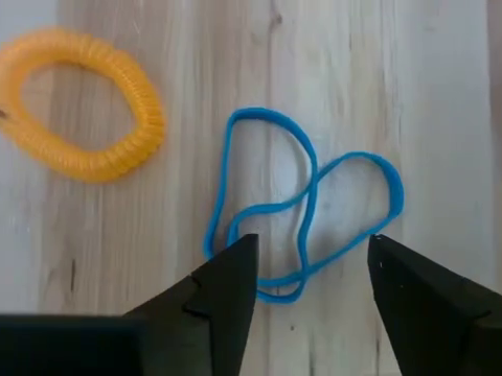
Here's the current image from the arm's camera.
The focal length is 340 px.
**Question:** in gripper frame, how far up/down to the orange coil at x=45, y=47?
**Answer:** Up 0.061m

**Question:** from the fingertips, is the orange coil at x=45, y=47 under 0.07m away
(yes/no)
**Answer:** No

